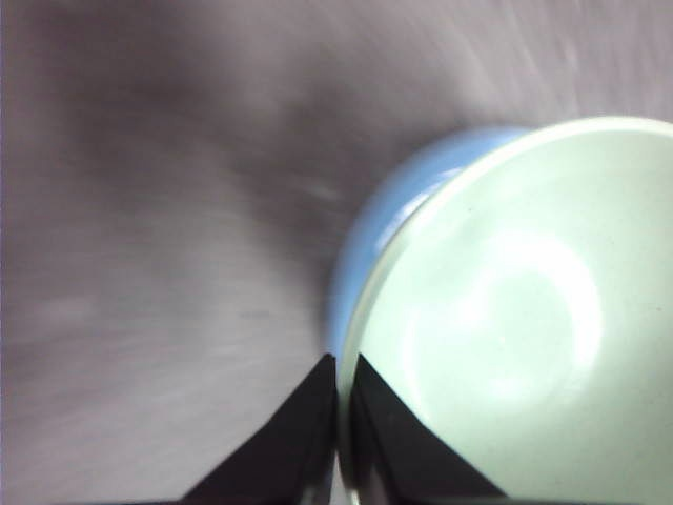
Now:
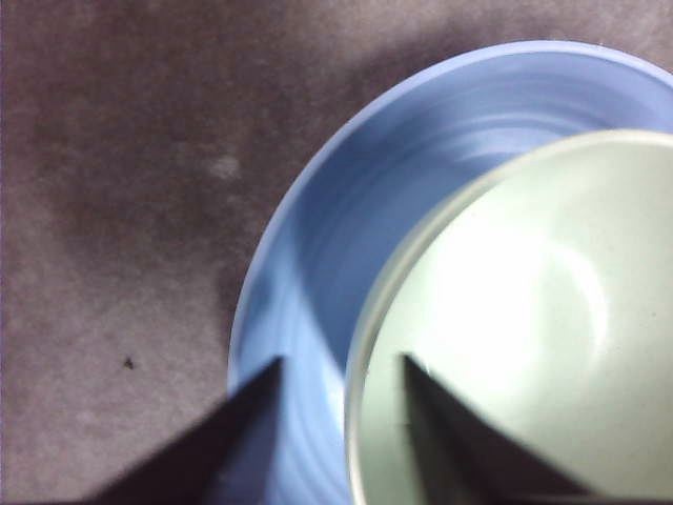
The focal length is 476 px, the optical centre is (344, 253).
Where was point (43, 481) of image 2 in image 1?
[198, 394]
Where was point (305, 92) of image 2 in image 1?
[375, 152]
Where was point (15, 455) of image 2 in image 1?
[182, 374]
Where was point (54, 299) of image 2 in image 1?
[220, 268]
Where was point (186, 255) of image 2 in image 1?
[301, 246]
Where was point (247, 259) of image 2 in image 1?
[337, 251]
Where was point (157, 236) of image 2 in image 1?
[285, 233]
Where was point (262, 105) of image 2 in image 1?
[351, 158]
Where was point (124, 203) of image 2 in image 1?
[268, 211]
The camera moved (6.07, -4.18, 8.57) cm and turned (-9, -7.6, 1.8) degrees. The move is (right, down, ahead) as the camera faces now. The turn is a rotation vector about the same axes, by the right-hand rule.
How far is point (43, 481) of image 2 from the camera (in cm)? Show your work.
In image 1: (198, 394)
Lens distortion: small
Without the rotation = (198, 394) rotated by (9, 7.6, -1.8) degrees = (271, 316)
Shift in x = 271 - 43 = 228 px
Pixels from centre = 271 - 344 = -73 px
Depth = (focal length × move right - pixels from centre × move ahead) / shift = (476 × 6.07 - (-73) × 8.57) / 228 = (2889.32 - (-625.61)) / 228 = 3514.93 / 228 = 15.4 cm
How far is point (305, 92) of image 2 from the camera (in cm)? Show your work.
In image 1: (375, 152)
Lens distortion: small
Without the rotation = (375, 152) rotated by (9, 7.6, -1.8) degrees = (438, 66)
Shift in x = 438 - 305 = 133 px
Pixels from centre = 438 - 344 = 94 px
Depth = (focal length × move right - pixels from centre × move ahead) / shift = (476 × 6.07 - 94 × 8.57) / 133 = (2889.32 - 805.58) / 133 = 2083.74 / 133 = 15.7 cm
